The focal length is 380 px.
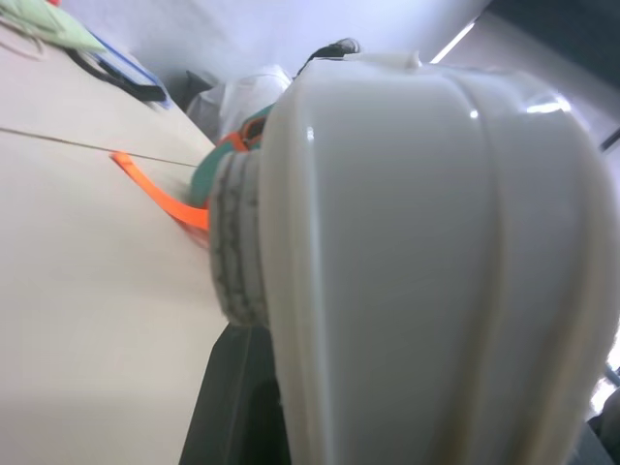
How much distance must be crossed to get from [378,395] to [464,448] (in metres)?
0.016

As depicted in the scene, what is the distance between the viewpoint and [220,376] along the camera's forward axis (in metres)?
0.065

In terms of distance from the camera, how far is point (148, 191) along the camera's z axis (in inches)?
14.86

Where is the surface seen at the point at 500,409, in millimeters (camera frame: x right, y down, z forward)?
(25, 23, 50)

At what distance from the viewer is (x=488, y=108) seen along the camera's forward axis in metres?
0.050

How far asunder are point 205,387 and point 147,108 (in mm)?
554

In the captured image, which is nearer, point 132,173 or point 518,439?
point 518,439

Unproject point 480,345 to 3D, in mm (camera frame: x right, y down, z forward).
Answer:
(22, 14, 49)

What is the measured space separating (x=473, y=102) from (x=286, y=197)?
1.13 inches

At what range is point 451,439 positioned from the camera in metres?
0.053

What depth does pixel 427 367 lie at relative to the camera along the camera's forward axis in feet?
0.160

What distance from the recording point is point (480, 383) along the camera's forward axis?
5.0cm

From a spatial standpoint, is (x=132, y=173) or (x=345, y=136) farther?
(x=132, y=173)

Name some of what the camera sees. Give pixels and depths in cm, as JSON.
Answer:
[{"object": "box", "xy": [425, 263], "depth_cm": 4.7}]

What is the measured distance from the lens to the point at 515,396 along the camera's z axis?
0.165ft

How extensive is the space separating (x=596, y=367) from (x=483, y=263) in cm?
1.9

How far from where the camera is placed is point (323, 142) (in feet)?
0.162
